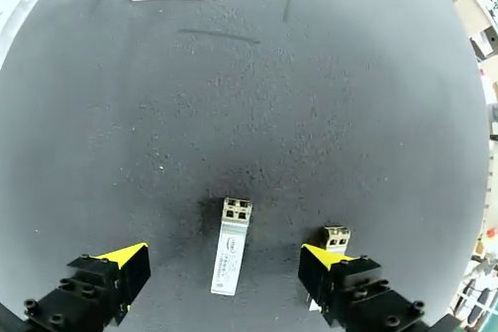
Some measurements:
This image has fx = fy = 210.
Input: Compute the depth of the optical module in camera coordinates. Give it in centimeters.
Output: 10.5
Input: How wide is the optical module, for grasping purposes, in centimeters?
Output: 1.4
